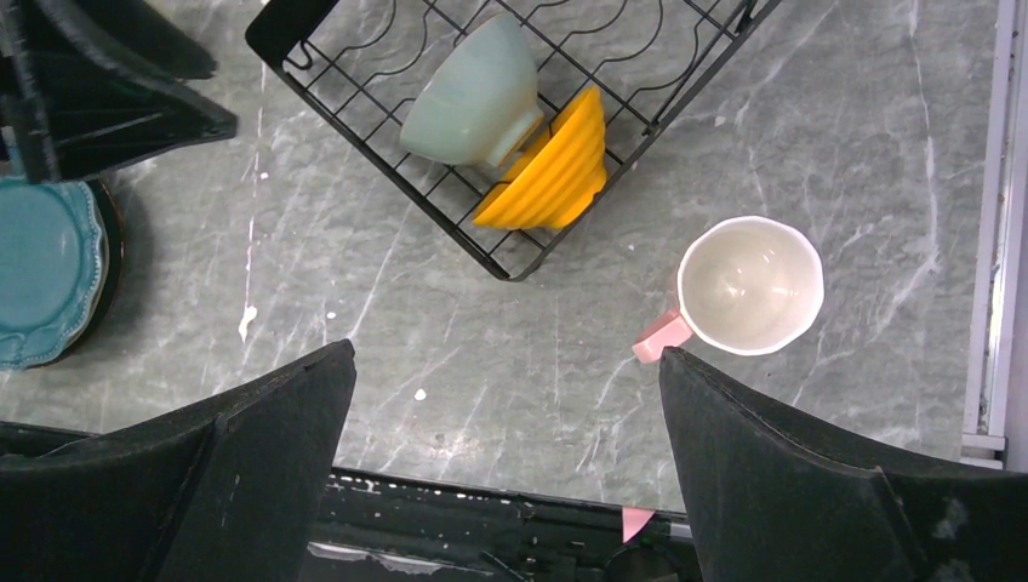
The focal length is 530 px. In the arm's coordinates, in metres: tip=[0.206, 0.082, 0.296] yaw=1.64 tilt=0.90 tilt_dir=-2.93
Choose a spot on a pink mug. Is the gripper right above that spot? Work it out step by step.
Pink mug: at (747, 287)
Where the gripper would land: (578, 317)
Error right in the image ≈ 0.130 m
Error up in the image ≈ 0.024 m
Image right, in the arm's axes = (cos(yaw), sin(yaw)) = (cos(1.64), sin(1.64)) = (-0.069, 0.998)
Image up, in the arm's axes = (-sin(yaw), cos(yaw)) = (-0.998, -0.069)
Move = error right * image right + error up * image up = 0.130 * (-0.069, 0.998) + 0.024 * (-0.998, -0.069) = (-0.033, 0.128) m
New position = tip + move = (0.206, 0.082) + (-0.033, 0.128) = (0.173, 0.210) m
Distance to move = sqrt((-0.033)^2 + 0.128^2) = 0.132 m
Lined up (within 0.02 m)? 0.132 >= 0.02, so no
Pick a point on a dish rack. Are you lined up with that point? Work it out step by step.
Dish rack: at (354, 51)
Where the gripper would land: (578, 317)
Error right in the image ≈ -0.196 m
Error up in the image ≈ 0.234 m
Image right, in the arm's axes = (cos(yaw), sin(yaw)) = (cos(1.64), sin(1.64)) = (-0.069, 0.998)
Image up, in the arm's axes = (-sin(yaw), cos(yaw)) = (-0.998, -0.069)
Move = error right * image right + error up * image up = -0.196 * (-0.069, 0.998) + 0.234 * (-0.998, -0.069) = (-0.220, -0.212) m
New position = tip + move = (0.206, 0.082) + (-0.220, -0.212) = (-0.014, -0.130) m
Distance to move = sqrt((-0.220)^2 + (-0.212)^2) = 0.306 m
Lined up (within 0.02 m)? 0.306 >= 0.02, so no
